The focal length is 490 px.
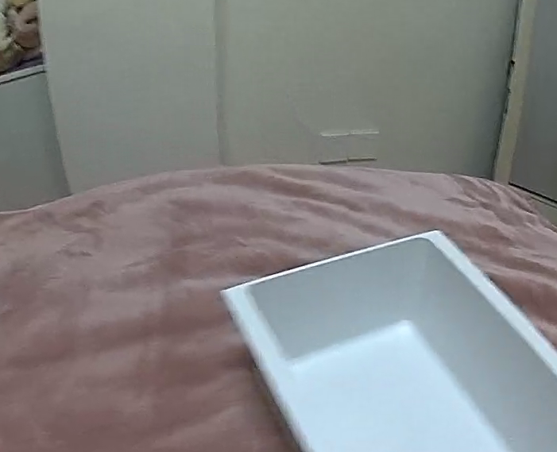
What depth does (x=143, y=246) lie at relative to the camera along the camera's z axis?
52.5cm

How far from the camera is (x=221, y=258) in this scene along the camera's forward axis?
0.498 meters

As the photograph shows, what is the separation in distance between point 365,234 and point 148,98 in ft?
2.445

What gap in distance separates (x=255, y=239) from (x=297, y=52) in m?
0.820

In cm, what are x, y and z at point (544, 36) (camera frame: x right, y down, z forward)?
(83.9, -68.7, 136.9)

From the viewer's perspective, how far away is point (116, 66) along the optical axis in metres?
1.023

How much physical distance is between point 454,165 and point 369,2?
23.93 inches

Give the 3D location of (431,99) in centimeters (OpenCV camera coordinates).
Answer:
(42.7, -38.4, 134.7)

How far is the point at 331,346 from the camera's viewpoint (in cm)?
41.3

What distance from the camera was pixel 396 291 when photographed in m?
0.410

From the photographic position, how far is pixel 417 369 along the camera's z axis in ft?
1.296

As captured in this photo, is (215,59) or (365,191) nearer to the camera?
(365,191)

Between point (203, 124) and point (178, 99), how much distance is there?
0.294ft

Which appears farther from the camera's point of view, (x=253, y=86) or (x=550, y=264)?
(x=253, y=86)

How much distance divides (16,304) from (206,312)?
0.216 metres

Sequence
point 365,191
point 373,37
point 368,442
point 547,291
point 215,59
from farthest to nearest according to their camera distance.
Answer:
point 373,37, point 215,59, point 365,191, point 547,291, point 368,442

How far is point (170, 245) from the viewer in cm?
52.3

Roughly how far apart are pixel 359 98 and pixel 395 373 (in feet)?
3.426

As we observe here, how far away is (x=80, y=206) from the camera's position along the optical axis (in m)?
0.624

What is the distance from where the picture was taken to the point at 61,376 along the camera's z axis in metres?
0.388

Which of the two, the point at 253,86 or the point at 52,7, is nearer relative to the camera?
the point at 52,7

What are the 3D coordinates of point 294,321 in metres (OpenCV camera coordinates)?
(0.012, 0.075, 0.378)

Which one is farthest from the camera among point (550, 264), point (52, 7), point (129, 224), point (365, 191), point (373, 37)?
point (373, 37)
